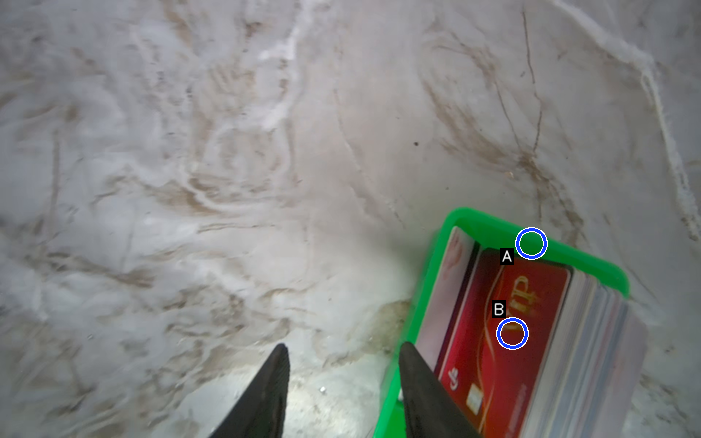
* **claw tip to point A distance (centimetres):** 10.6
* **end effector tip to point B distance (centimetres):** 9.0
